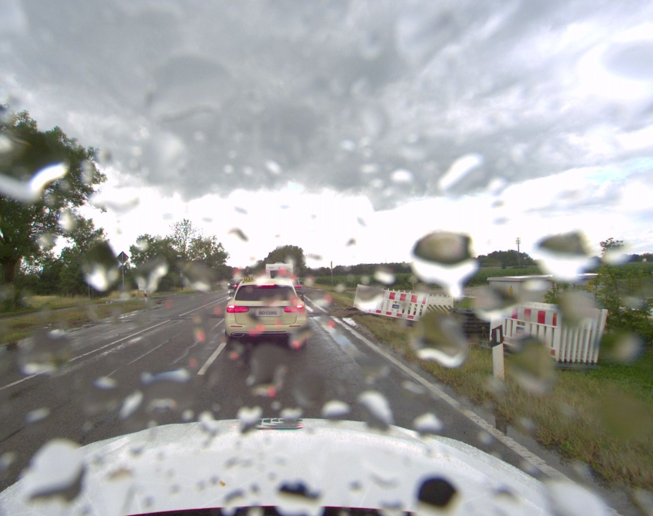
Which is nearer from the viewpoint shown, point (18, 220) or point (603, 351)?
point (603, 351)

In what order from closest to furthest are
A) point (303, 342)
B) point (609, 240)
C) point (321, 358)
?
point (321, 358)
point (303, 342)
point (609, 240)

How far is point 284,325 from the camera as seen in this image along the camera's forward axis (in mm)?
7538

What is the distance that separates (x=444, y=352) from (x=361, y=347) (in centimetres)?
169

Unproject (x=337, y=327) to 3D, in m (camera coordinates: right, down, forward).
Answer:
(0.22, 1.97, 10.93)

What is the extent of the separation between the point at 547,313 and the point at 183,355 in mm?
7246

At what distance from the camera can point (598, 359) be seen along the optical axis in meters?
8.38

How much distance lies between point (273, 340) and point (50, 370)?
4.05 meters

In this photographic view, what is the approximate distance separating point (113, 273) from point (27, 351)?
66.1 meters

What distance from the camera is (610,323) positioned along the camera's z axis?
31.5 ft

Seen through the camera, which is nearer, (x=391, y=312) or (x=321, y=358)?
(x=321, y=358)

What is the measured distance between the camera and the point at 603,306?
930cm

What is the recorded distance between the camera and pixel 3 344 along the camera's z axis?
30.4 ft

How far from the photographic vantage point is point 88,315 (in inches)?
688

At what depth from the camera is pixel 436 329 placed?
1306cm

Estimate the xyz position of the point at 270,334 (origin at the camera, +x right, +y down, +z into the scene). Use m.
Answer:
(-1.16, 1.48, 7.38)

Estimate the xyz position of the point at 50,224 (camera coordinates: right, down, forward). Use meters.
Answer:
(-18.89, -2.27, 23.43)

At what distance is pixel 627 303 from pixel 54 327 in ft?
54.5

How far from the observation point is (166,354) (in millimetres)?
7048

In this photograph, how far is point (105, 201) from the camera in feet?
76.4

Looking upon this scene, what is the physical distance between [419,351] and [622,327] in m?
4.79

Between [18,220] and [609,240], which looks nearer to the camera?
[609,240]

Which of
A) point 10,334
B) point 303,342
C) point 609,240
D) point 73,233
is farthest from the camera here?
point 73,233
